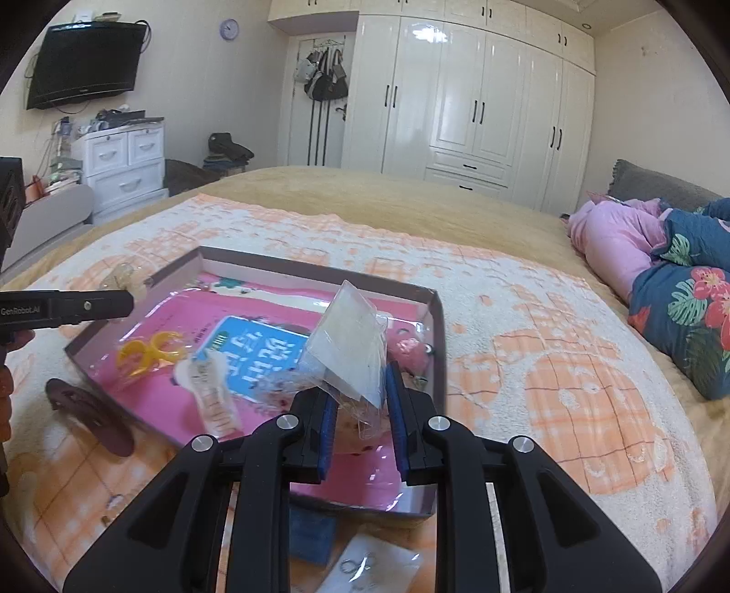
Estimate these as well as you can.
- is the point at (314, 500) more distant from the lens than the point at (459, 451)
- Yes.
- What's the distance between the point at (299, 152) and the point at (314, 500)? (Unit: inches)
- Approximately 136.8 inches.
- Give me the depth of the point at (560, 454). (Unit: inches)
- Approximately 6.2 inches.
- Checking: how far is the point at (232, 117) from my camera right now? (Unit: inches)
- Approximately 79.3 inches.
